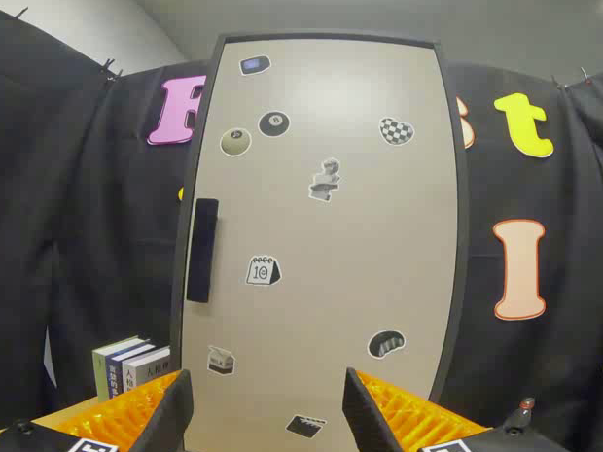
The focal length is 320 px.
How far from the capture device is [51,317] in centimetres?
83.8

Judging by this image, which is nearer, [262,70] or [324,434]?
[324,434]

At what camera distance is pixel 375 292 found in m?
0.385

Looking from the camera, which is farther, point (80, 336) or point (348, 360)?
point (80, 336)

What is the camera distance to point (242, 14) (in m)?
1.914

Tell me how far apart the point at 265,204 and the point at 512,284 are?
2.674 feet

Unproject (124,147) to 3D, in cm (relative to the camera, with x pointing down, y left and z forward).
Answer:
(-34.4, 63.2, 100.3)

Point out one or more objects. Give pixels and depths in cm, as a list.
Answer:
- shoe cabinet (328, 277): 39.4 cm
- dark vertical handle (202, 250): 38.9 cm

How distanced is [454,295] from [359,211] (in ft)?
0.582

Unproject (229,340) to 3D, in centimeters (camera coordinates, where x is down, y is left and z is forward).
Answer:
(17.9, 9.8, 40.0)

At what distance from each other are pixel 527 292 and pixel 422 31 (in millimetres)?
2204

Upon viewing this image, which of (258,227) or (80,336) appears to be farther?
(80,336)

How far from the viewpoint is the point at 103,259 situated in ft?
2.992

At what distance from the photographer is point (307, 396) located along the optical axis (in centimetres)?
38.7

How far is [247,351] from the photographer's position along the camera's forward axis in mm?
397

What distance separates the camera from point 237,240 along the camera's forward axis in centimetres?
40.9

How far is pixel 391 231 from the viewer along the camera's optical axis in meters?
0.391

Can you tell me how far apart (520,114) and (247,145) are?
1.069 m
